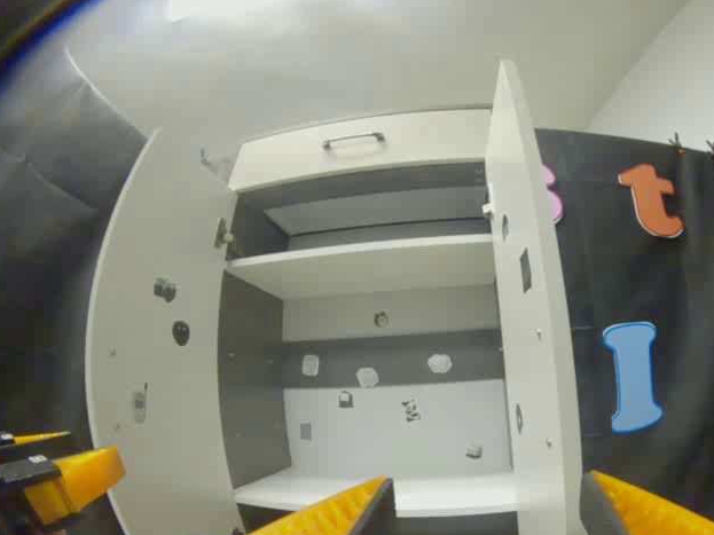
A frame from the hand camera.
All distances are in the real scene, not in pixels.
**Question:** how far between point (373, 67) and point (691, 187)
**Answer:** 164.8 centimeters

**Question:** Please report the distance between the lens and point (373, 67).
**Answer:** 172.8 centimeters

**Question:** Assess if point (214, 199) is at a larger distance from the camera than point (275, 135).
**Answer:** no

